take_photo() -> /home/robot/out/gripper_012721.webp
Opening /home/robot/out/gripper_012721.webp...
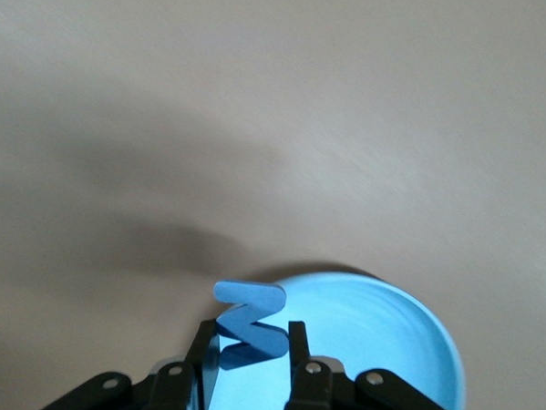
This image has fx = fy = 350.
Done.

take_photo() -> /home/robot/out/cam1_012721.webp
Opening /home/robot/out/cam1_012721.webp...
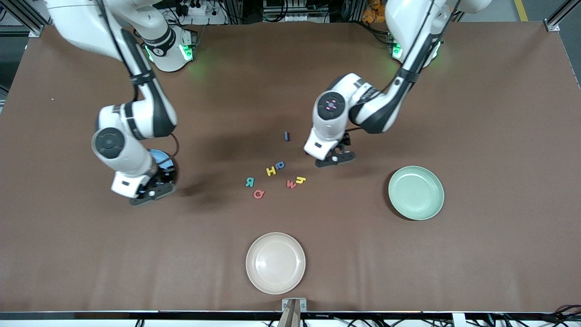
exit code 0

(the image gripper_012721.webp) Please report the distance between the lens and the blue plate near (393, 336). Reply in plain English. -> Judging by eye, the blue plate near (393, 336) is 25.6cm from the camera.
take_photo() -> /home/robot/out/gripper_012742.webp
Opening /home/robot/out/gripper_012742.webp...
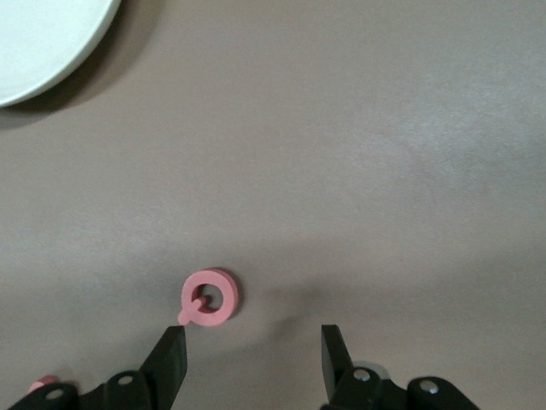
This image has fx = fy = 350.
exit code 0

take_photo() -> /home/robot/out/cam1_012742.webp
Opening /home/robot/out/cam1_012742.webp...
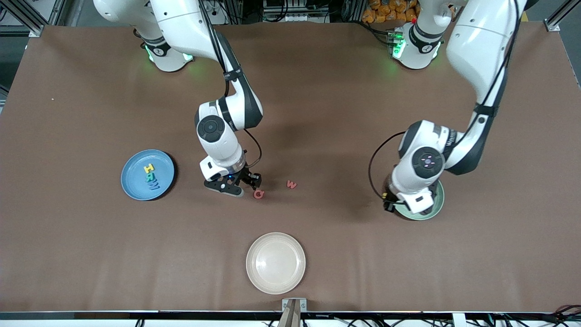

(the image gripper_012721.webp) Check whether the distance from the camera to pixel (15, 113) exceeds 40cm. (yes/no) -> No.
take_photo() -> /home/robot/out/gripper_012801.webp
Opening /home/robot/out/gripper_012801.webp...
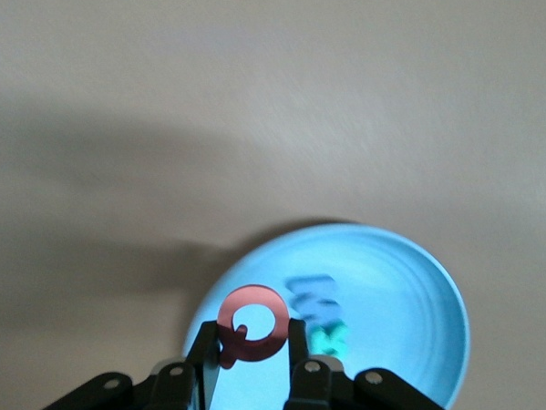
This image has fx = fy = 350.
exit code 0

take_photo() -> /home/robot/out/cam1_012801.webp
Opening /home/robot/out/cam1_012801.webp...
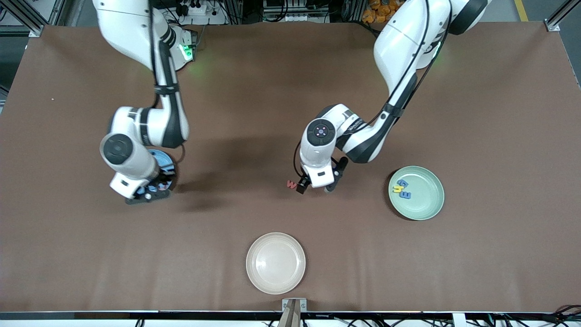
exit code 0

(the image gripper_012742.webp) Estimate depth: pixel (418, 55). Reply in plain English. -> Pixel (418, 55) is at a depth of 19.6cm.
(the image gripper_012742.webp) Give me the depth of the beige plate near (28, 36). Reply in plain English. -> The estimated depth of the beige plate near (28, 36) from the camera is 22.6cm.
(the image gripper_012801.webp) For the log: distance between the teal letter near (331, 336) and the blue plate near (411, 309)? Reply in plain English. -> Taking depth into account, the teal letter near (331, 336) and the blue plate near (411, 309) are 6.2cm apart.
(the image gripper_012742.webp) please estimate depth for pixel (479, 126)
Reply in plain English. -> In camera coordinates, pixel (479, 126) has a depth of 19.0cm.
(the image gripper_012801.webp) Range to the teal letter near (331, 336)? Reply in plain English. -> From the lens, the teal letter near (331, 336) is about 24.7cm away.
